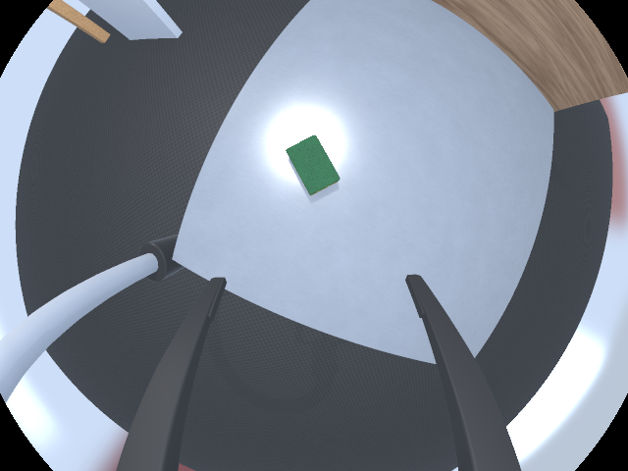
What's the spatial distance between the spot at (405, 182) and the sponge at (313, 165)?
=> I get 18.1 cm.
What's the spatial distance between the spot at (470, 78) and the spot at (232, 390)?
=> I get 205.2 cm.
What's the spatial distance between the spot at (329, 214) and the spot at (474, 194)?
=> I get 33.1 cm.
